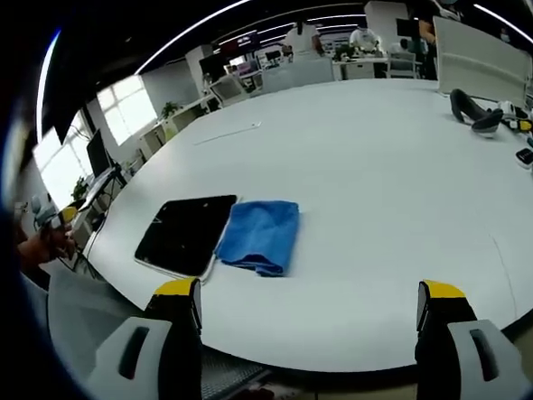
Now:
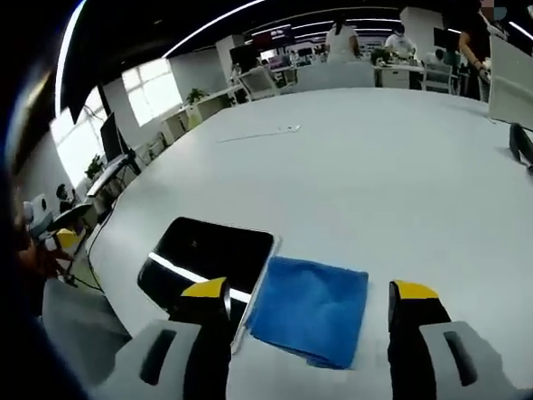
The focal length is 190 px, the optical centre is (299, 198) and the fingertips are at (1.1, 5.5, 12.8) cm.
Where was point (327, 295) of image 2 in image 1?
[271, 221]
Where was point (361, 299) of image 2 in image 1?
[294, 221]
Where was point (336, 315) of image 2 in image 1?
[276, 233]
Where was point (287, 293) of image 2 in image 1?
[244, 226]
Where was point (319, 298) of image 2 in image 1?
[264, 224]
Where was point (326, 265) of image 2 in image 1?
[269, 201]
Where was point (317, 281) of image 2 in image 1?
[264, 213]
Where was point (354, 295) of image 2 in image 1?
[288, 218]
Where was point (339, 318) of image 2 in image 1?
[278, 235]
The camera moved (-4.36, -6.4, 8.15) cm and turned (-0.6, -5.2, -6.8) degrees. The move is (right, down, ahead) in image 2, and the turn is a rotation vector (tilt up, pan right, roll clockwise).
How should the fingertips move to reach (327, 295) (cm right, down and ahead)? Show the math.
Match in image 1: (271, 221)
Lens distortion: too large to triangulate
Depth ≈ 15.3 cm
Right of the camera ≈ 2.5 cm
Down from the camera ≈ 8.7 cm
From the fingertips = (right, down, depth) - fingertips = (2.5, 8.7, 15.3) - (1.1, 5.5, 12.8) = (1.4, 3.2, 2.5) cm
If I closed now, would that point be between the fingertips? no
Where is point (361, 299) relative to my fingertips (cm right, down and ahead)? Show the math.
Match in image 1: (294, 221)
Lens distortion: too large to triangulate
Depth ≈ 14.7 cm
Right of the camera ≈ 5.6 cm
Down from the camera ≈ 9.1 cm
From the fingertips = (right, down, depth) - fingertips = (5.6, 9.1, 14.7) - (1.1, 5.5, 12.8) = (4.5, 3.6, 1.9) cm
If I closed now, would that point be between the fingertips? no
